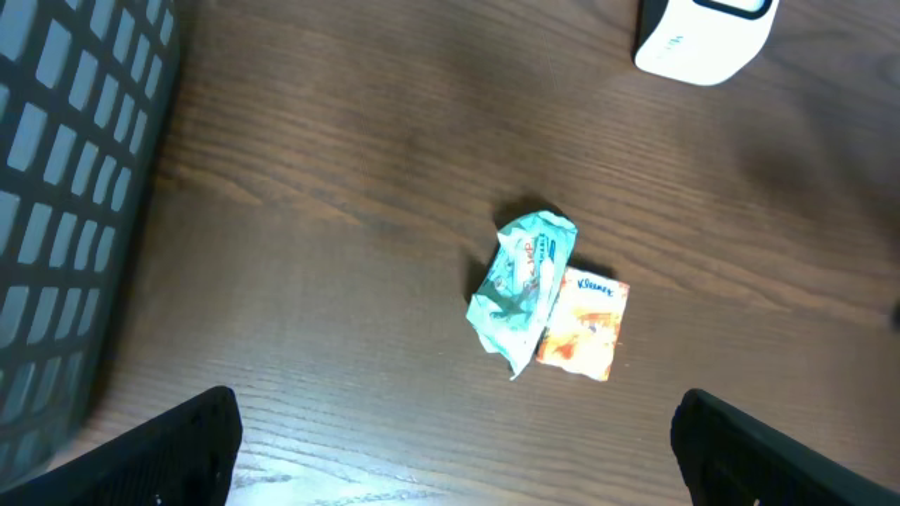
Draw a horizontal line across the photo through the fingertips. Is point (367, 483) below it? Yes.
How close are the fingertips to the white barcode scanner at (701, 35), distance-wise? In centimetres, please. Something like 38.6 cm.
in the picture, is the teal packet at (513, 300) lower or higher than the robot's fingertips The teal packet at (513, 300) is higher in the picture.
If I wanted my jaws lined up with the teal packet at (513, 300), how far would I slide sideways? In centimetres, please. Probably 4.2 cm to the right.
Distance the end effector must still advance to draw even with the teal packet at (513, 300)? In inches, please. 8.0 in or so.
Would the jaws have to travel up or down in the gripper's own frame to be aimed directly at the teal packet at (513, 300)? You'd move down.
